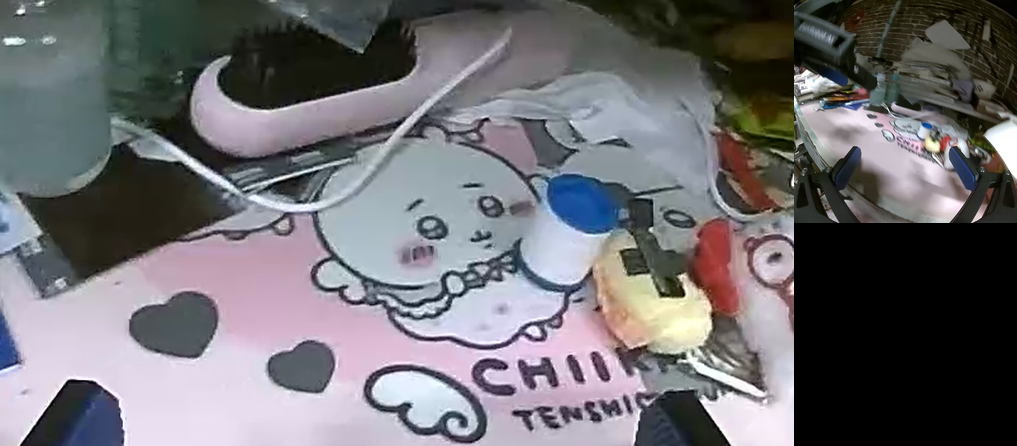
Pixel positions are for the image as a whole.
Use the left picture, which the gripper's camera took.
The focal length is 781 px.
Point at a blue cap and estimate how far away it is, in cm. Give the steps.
Pixel: (579, 199)
Edge pixels: (547, 185), (619, 222)
Size in pixels = sqrt((619 - 547)^2 + (222 - 185)^2) = 81 px
True size: about 2.9 cm
Distance from the camera = focal length * true size / size in pixels = 781 * 2.9 / 81 = 28.0 cm
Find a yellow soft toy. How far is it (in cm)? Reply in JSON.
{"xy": [654, 295], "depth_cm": 26.3}
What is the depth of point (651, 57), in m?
0.404
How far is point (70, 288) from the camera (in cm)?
24.1
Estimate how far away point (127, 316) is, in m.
0.240
